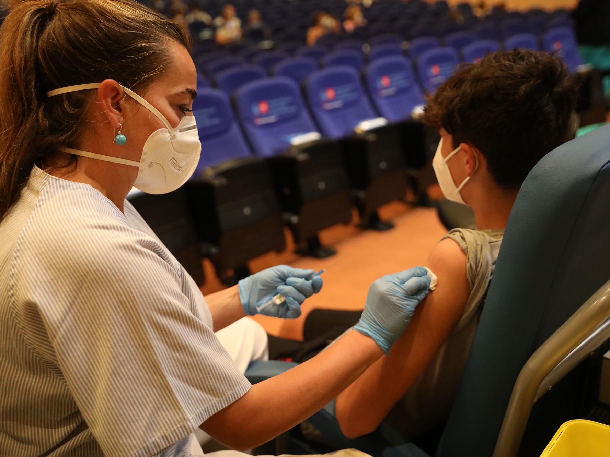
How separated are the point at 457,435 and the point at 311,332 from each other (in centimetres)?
80

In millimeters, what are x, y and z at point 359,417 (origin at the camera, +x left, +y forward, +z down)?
(-111, 1086, 384)

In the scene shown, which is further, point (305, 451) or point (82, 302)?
point (305, 451)

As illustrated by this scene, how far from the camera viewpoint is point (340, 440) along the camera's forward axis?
117 cm

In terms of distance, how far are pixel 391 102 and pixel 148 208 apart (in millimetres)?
2680

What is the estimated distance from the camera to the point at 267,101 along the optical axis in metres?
3.79

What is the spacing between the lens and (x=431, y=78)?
497 centimetres

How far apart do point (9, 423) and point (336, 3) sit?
465 inches

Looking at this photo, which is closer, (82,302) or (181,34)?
(82,302)

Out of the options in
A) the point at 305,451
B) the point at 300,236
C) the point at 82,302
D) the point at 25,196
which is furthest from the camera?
the point at 300,236

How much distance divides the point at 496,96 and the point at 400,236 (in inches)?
106

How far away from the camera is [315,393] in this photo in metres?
0.95

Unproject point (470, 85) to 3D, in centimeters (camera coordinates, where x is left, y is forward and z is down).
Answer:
(-33, 107, -29)

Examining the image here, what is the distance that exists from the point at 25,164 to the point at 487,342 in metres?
0.84

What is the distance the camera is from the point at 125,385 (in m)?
0.78

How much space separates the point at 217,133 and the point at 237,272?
1002 millimetres

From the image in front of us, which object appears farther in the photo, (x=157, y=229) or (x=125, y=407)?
(x=157, y=229)

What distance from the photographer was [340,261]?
3.38 m

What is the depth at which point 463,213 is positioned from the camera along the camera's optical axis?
2.28 metres

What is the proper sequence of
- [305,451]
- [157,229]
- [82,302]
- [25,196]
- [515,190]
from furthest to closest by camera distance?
1. [157,229]
2. [305,451]
3. [515,190]
4. [25,196]
5. [82,302]

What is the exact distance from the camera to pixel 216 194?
279 cm

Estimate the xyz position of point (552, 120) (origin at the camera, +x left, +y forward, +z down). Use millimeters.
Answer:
(-495, 1063, -216)

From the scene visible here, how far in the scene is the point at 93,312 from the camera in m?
0.77
